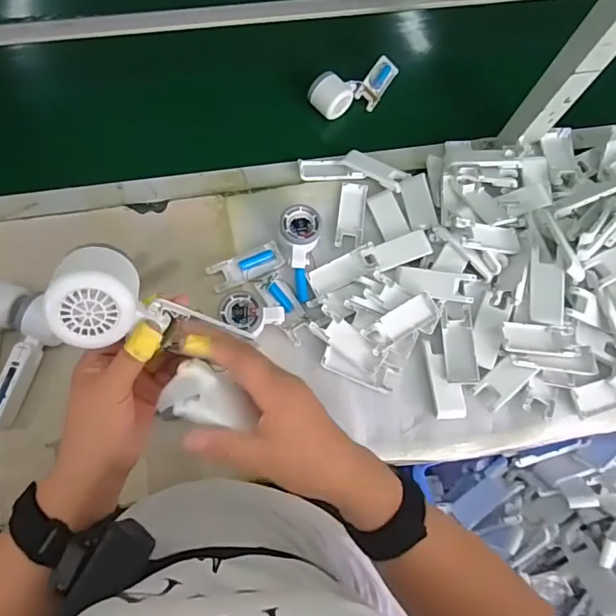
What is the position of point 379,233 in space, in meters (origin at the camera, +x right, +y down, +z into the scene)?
(0.102, -0.110, 0.699)

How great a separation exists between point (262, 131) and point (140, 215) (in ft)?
1.196

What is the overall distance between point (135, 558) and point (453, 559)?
0.216m

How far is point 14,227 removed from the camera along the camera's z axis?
643 mm

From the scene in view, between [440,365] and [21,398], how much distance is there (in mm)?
531

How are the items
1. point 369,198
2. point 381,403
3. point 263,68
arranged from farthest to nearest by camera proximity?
point 263,68 → point 369,198 → point 381,403

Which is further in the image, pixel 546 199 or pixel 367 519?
pixel 546 199

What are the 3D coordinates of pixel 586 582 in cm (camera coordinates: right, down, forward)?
(34.4, 33.7, 68.1)

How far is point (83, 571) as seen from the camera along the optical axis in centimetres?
31.2

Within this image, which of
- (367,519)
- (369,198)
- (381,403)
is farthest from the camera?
(369,198)

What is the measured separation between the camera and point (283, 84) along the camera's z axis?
0.885 metres

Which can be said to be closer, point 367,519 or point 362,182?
point 367,519

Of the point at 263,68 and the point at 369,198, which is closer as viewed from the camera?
the point at 369,198

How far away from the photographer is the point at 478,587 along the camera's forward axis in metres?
0.359

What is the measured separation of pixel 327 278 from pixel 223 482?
303mm

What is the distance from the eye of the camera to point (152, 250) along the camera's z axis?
0.663 metres

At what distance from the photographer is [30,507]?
1.074 ft

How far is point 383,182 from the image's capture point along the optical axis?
71.2 cm

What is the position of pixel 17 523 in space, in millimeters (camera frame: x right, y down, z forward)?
(-194, 142, 325)

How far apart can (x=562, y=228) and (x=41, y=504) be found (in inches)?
26.49

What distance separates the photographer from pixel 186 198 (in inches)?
27.53

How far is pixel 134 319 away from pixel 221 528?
0.200 meters

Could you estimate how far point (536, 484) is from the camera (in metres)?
0.722
